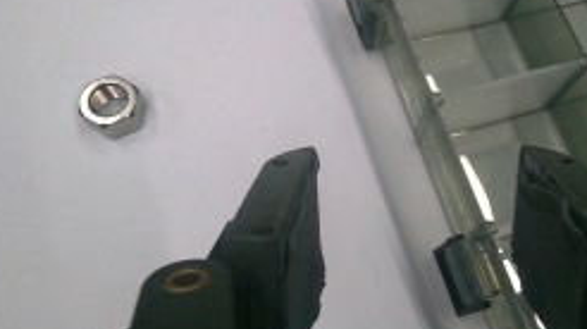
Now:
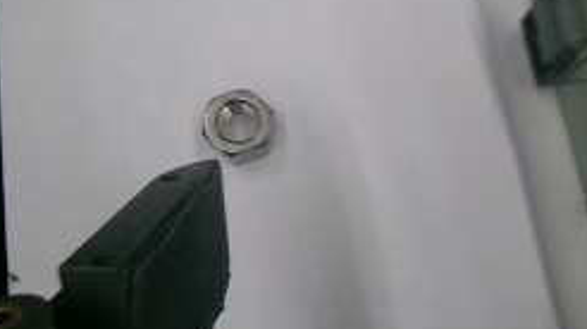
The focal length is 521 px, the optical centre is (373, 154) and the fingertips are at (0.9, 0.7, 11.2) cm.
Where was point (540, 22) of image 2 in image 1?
out of view
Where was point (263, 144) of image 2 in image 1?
[131, 116]
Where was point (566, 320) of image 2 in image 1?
[405, 232]
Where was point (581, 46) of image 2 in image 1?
[376, 6]
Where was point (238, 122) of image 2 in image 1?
[112, 103]
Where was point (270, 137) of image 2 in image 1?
[138, 110]
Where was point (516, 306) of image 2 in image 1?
[361, 224]
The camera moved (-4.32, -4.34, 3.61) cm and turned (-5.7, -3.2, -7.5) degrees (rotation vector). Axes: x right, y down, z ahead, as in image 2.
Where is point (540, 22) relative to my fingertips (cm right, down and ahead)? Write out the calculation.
Match in image 1: out of view, so can't triangulate
Estimated depth: about 17.3 cm
Right of the camera = (x - centre x) * depth / focal length = (540 - 373) * 17.3 / 521 = 5.5 cm
Down from the camera = (y - centre y) * depth / focal length = (22 - 154) * 17.3 / 521 = -4.4 cm
From the fingertips = (right, down, depth) - fingertips = (5.5, -4.4, 17.3) - (0.9, 0.7, 11.2) = (4.6, -5.1, 6.1) cm
Between the fingers? no
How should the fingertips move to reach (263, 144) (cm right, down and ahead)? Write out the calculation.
Match in image 1: (131, 116)
Lens distortion: small
Corrected for the turn = (131, 116) rotated by (5.7, 3.2, 7.5) degrees = (172, 36)
Disparity in y = 36 - 144 = -108 px
Pixels from centre = 36 - 154 = -118 px
Depth = (focal length * move down - pixels from centre * move ahead) / disparity = (521 * (-4.34) - (-118) * 3.61) / (-108) = (-2261.14 - (-425.98)) / (-108) = -1835.16 / (-108) = 17.0 cm
Right of the camera = (x - centre x) * depth / focal length = (263 - 373) * 17.0 / 521 = -3.6 cm
Down from the camera = (y - centre y) * depth / focal length = (144 - 154) * 17.0 / 521 = -0.3 cm
From the fingertips = (right, down, depth) - fingertips = (-3.6, -0.3, 17.0) - (0.9, 0.7, 11.2) = (-4.5, -1.0, 5.8) cm
Between the fingers? no
